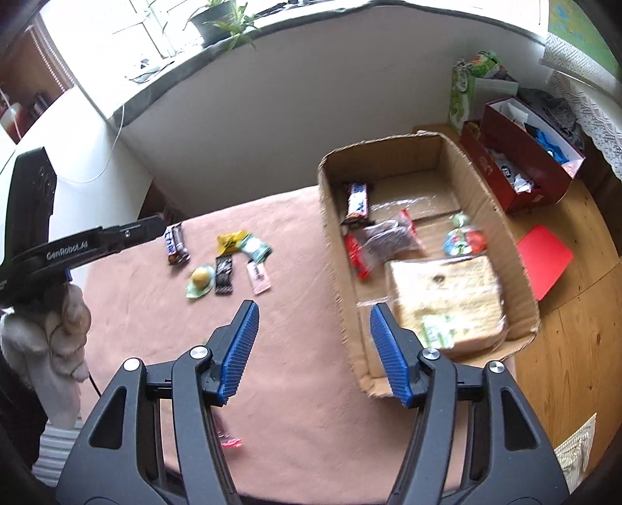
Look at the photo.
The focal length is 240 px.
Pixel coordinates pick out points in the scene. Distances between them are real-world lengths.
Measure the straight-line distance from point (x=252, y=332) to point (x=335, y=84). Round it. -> 69 centimetres
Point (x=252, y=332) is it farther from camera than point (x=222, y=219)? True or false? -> false
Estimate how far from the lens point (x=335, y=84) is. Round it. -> 57 centimetres
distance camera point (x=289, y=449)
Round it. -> 18 centimetres
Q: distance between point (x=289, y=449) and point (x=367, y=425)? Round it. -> 9 centimetres
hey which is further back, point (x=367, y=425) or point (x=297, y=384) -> point (x=297, y=384)
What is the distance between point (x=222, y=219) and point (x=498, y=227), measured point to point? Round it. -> 37 centimetres
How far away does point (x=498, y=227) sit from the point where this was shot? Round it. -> 19 centimetres
